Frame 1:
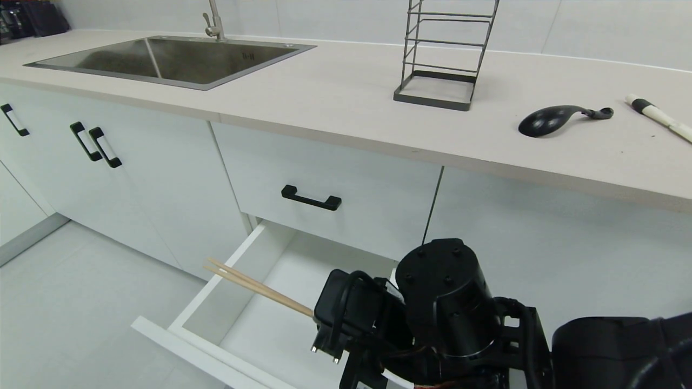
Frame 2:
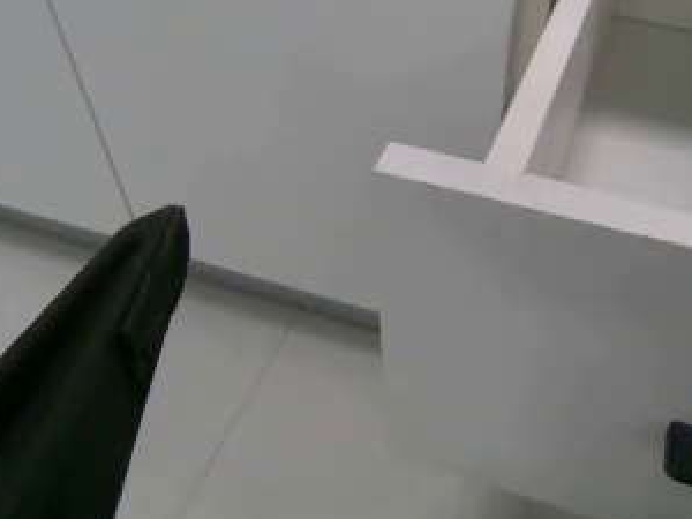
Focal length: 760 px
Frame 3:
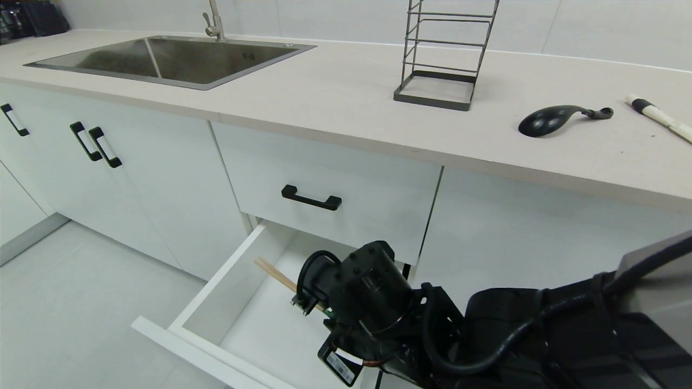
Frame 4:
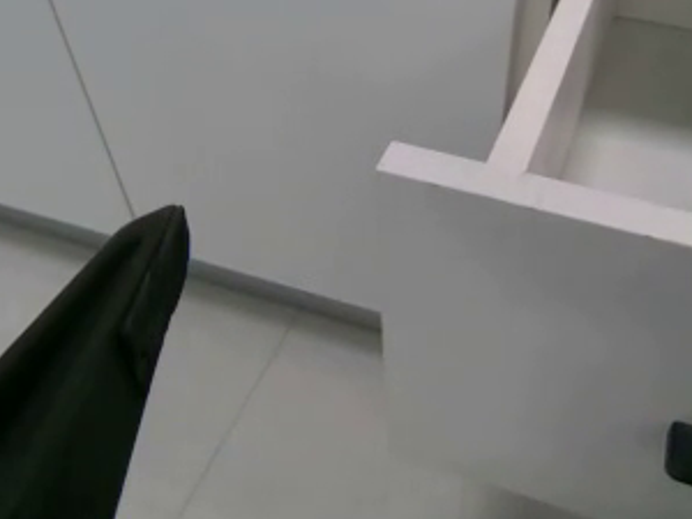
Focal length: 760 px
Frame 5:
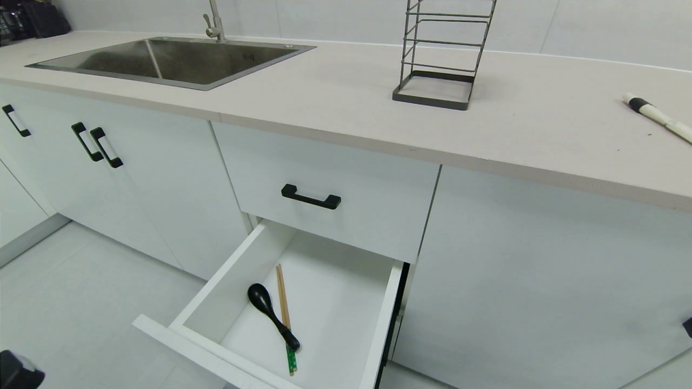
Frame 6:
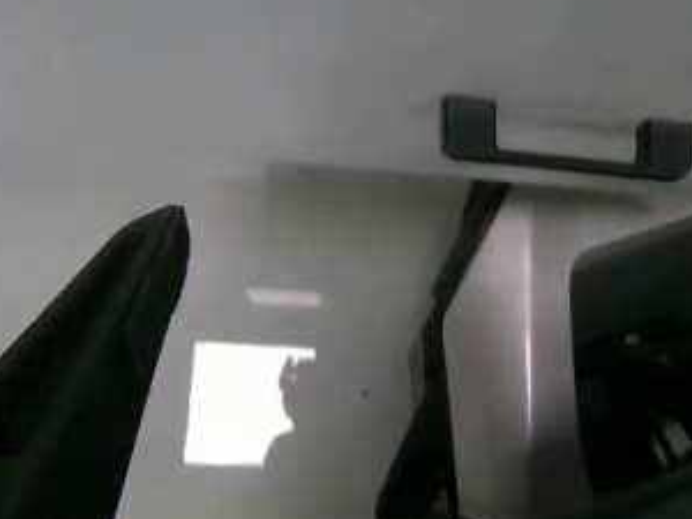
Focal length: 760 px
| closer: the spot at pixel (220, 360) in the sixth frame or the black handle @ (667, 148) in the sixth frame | the black handle @ (667, 148) in the sixth frame |
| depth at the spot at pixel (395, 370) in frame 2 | 14.7 in |
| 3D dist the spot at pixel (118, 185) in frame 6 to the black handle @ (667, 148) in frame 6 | 20.0 in |
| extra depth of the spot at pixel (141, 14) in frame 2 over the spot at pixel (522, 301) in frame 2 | 12.2 in |
